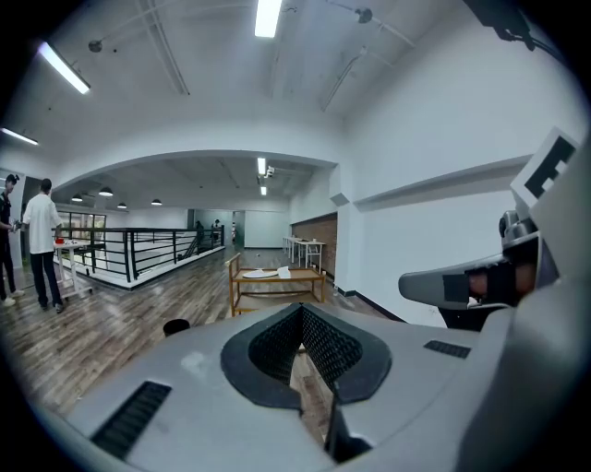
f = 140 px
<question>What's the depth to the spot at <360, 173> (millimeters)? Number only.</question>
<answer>1825</answer>
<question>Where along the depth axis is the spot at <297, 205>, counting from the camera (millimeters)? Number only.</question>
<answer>5567</answer>
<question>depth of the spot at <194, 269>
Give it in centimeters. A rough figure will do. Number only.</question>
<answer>293</answer>
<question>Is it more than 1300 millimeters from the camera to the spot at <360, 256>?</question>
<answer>Yes.</answer>
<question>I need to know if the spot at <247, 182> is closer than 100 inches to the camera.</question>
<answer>No.</answer>
